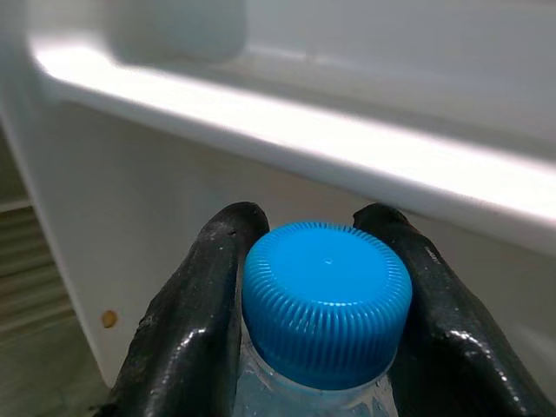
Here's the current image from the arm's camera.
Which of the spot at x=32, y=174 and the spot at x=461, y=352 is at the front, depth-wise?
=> spot at x=461, y=352
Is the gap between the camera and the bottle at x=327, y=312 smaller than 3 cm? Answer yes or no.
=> no
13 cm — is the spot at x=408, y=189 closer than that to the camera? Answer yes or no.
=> yes
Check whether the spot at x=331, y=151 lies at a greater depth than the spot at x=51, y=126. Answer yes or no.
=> no
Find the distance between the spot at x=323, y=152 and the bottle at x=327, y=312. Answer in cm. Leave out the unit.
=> 3
